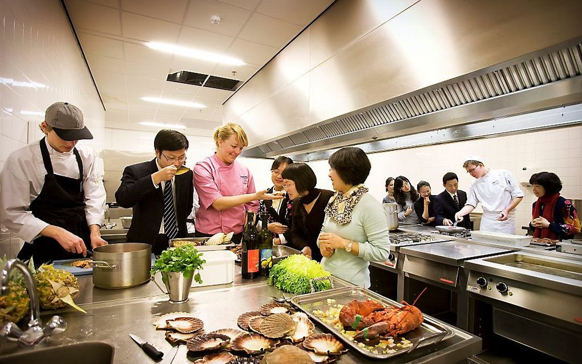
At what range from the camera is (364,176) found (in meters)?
1.88

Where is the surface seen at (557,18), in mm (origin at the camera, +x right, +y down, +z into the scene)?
(1469, -902, 1688)

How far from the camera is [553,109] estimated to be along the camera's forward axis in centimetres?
227

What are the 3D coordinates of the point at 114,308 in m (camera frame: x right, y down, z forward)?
(-0.69, 0.49, 1.19)

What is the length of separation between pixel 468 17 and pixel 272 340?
2362 mm

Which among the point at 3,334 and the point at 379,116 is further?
the point at 379,116

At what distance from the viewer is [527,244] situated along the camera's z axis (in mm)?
2686

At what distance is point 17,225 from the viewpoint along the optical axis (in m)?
1.68

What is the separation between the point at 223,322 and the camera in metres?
1.09

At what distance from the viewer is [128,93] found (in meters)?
6.09

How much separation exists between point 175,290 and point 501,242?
286cm

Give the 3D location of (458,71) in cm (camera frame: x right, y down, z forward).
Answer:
(118, -78, 215)

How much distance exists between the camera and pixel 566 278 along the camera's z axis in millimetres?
1897

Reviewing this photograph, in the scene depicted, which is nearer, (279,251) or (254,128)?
(279,251)

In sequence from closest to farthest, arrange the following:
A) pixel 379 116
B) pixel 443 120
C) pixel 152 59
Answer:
pixel 443 120
pixel 379 116
pixel 152 59

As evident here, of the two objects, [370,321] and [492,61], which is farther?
[492,61]

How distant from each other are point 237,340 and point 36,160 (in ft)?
5.79

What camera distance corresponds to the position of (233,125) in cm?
232

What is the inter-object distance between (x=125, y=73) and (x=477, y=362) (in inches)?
229

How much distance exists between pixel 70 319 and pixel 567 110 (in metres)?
3.12

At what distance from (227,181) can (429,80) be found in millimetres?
1739

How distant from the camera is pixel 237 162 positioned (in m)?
2.52

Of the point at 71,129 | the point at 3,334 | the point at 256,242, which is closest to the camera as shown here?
the point at 3,334
